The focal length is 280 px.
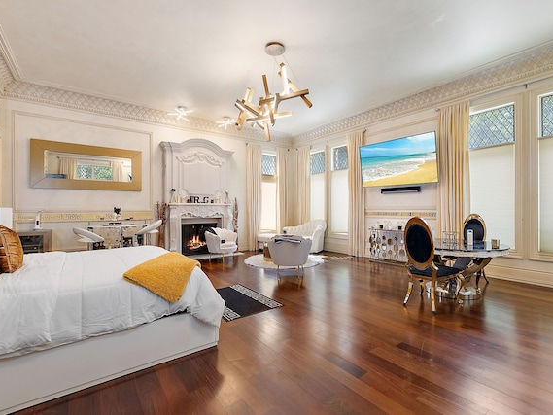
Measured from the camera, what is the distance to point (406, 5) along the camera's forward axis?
10.2 feet

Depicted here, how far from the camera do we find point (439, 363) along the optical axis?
6.87 ft

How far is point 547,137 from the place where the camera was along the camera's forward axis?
4.02 metres

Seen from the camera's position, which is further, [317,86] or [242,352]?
[317,86]

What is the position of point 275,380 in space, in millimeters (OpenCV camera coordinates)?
(-5, 1186, 1936)

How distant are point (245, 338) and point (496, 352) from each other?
2.08 metres

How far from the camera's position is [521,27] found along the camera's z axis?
3.48 m

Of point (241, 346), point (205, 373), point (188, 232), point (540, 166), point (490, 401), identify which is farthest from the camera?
point (188, 232)

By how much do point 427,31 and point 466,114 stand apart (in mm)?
1941

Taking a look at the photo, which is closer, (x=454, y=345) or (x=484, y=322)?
(x=454, y=345)

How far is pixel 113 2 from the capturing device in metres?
3.13

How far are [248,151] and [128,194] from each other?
3.12 meters

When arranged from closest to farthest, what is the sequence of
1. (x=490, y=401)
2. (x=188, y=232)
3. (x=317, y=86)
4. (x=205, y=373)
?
1. (x=490, y=401)
2. (x=205, y=373)
3. (x=317, y=86)
4. (x=188, y=232)

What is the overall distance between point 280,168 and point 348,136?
2.28 metres

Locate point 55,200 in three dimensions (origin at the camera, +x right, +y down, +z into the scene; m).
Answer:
(-4.15, -0.13, 5.43)

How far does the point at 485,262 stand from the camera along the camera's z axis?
143 inches

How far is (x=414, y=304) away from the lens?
3348mm

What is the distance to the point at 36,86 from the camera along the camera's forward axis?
5.23 m

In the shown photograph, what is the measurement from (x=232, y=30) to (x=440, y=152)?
13.6ft

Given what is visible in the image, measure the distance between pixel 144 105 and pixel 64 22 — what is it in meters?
2.69

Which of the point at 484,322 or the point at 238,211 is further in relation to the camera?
the point at 238,211

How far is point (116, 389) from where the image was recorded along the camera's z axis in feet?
6.19

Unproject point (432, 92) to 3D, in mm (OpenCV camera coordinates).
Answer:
(2972, -2191, 5309)
